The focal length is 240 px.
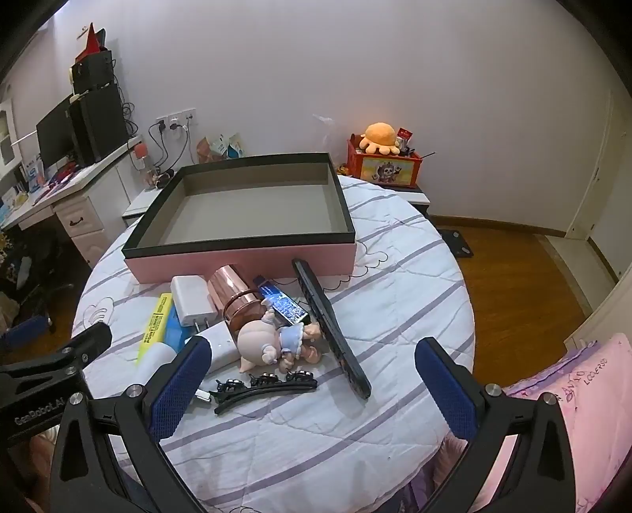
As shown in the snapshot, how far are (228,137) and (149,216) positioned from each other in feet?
3.220

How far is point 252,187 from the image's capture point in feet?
1.374

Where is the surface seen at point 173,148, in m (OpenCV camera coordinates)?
(-0.747, -0.662, 1.044)

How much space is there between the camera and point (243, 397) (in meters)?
0.181

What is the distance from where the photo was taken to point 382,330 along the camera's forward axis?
23.0 centimetres

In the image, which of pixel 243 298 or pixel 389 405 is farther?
pixel 243 298

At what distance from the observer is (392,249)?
0.310 meters

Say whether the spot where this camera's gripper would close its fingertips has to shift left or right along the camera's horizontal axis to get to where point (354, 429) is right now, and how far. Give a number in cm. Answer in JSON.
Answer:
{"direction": "right", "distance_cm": 3.4}

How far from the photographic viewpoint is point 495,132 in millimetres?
1001

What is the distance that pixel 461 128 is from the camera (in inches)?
40.08

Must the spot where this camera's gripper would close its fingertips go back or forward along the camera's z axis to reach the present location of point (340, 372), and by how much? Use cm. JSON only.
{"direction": "forward", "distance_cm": 7.2}

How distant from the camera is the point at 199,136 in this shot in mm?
1037

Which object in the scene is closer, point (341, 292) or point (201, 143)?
point (341, 292)

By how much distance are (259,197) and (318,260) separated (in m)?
0.198

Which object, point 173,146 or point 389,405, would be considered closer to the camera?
point 389,405

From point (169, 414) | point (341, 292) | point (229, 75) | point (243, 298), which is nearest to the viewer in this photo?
point (169, 414)

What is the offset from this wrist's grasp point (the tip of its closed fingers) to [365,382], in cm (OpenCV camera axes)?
(3.8, 4.4, 3.0)

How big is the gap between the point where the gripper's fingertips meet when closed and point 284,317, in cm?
10.6

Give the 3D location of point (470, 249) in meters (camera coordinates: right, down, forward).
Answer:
(1.055, -0.142, 1.372)

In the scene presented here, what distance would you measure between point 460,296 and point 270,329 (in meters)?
0.224

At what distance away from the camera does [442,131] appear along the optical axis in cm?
104.7

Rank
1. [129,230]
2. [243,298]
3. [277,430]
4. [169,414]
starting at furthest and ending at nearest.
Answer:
1. [129,230]
2. [243,298]
3. [277,430]
4. [169,414]

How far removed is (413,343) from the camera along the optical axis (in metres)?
0.218

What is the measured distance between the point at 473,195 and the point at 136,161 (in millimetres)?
2064

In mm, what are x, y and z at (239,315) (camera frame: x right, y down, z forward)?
(-65, 41, 212)

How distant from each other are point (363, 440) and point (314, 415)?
0.152 ft

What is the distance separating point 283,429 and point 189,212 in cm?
35.9
